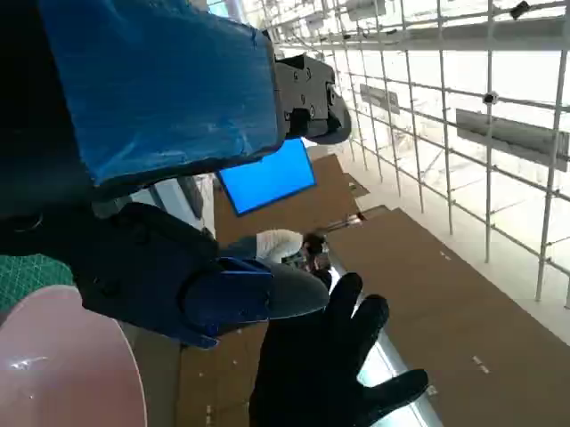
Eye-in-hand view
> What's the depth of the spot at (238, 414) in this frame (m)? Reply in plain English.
I'd say 2.05 m.
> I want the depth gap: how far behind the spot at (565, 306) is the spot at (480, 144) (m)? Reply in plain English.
Estimated 0.49 m.
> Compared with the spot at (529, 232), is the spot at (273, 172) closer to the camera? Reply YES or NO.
YES
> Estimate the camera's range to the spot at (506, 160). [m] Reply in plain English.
The camera is 2.88 m from the spot at (506, 160).
